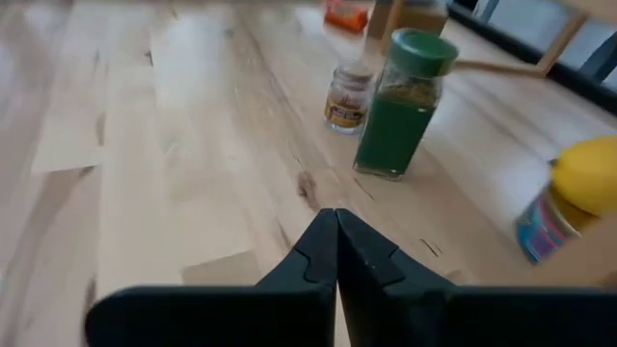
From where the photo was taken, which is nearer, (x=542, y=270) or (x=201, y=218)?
(x=542, y=270)

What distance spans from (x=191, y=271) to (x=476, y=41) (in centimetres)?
57.8

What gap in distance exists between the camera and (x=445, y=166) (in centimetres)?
28.6

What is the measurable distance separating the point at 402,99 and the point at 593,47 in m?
0.546

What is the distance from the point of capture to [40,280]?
0.169m

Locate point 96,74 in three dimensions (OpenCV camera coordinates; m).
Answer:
(-0.212, -0.100, 0.315)

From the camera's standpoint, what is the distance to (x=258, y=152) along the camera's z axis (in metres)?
0.264

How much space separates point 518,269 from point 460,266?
43mm

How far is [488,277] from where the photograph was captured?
8.19 inches

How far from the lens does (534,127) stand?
35.8 cm

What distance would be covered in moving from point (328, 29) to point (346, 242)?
46.7 centimetres

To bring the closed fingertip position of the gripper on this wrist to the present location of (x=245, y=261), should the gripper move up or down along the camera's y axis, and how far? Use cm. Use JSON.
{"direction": "down", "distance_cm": 3.6}

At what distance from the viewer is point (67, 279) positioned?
171 millimetres

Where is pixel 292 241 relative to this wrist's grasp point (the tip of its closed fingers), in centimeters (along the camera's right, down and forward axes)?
(-2.0, 2.7, 9.9)

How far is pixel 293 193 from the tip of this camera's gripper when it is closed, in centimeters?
13.0

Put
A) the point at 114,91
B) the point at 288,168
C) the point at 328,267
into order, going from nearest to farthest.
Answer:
1. the point at 328,267
2. the point at 288,168
3. the point at 114,91

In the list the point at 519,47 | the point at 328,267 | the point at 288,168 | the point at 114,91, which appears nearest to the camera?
the point at 328,267

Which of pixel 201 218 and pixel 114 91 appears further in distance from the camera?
pixel 114 91

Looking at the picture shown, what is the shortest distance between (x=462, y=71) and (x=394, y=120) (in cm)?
29.1

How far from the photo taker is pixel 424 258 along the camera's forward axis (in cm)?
21.2

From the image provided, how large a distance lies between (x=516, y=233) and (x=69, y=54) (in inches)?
18.13

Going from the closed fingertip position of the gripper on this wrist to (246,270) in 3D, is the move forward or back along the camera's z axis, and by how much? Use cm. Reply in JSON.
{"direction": "forward", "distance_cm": 8.0}

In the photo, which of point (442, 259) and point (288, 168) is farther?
point (288, 168)

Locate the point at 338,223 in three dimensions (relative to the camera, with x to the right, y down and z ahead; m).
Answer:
(0.009, 0.014, 0.090)

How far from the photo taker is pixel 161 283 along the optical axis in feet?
0.580

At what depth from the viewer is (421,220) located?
23.6 cm

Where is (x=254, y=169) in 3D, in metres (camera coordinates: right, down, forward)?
(-0.041, -0.003, 0.250)
